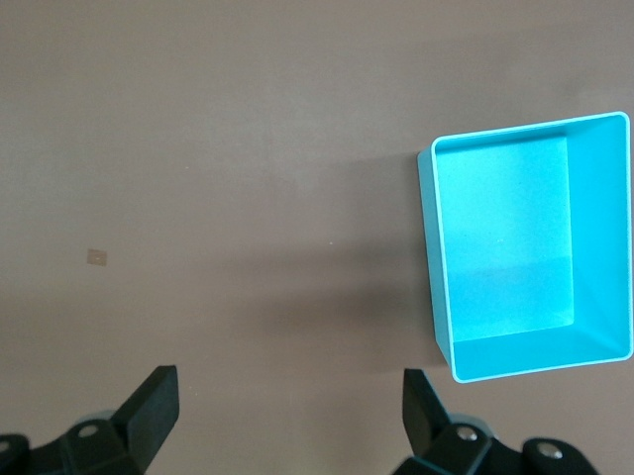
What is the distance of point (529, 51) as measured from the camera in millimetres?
537

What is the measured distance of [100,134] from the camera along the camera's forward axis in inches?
21.39

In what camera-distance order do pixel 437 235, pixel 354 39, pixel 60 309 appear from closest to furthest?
pixel 437 235, pixel 354 39, pixel 60 309

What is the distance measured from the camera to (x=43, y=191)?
1.814 feet

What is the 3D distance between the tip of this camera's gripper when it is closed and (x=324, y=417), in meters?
0.499

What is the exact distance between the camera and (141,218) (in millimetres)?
561

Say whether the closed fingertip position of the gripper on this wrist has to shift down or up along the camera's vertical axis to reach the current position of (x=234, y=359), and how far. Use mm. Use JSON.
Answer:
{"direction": "down", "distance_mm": 128}

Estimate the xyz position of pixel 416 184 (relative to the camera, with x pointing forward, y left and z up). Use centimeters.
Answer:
(56.1, -14.2, 8.0)

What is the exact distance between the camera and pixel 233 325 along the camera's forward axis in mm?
586

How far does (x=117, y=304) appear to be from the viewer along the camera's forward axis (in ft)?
1.897

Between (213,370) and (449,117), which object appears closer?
(449,117)

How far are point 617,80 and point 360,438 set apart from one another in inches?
26.06

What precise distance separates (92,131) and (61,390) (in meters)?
0.404

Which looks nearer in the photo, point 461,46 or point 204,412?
point 461,46

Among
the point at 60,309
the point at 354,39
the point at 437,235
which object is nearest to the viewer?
the point at 437,235

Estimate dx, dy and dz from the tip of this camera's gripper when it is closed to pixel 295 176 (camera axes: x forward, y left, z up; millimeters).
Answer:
(393, 24, 150)

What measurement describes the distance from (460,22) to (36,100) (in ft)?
1.987

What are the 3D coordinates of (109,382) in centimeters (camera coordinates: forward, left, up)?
(59.5, 32.9, -22.5)

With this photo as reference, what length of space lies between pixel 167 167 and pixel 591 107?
619 millimetres

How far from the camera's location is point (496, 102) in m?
0.546

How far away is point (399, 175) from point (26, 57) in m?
0.548

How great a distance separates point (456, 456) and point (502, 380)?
1.955 ft

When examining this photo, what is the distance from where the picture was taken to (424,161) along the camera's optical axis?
1.672 feet

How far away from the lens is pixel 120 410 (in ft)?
0.383

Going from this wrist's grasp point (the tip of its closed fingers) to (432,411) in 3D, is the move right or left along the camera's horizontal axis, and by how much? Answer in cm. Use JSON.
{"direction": "right", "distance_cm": 4.5}

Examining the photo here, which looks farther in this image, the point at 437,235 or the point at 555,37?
the point at 555,37

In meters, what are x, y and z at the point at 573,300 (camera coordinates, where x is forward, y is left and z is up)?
(0.592, -0.395, -0.096)
